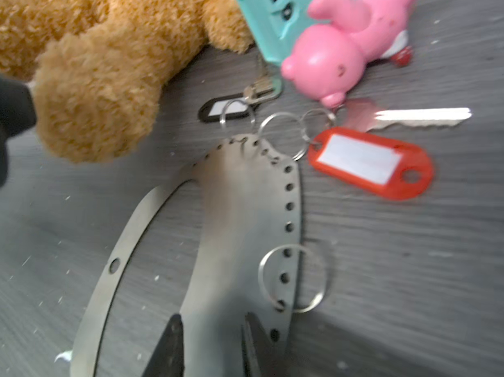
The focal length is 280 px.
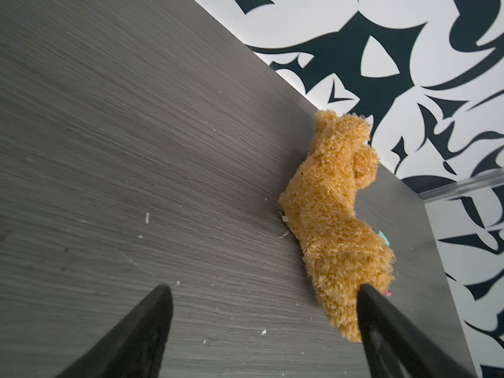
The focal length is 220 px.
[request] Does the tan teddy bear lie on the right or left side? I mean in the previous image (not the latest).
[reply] Left
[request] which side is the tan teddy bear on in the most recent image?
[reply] Right
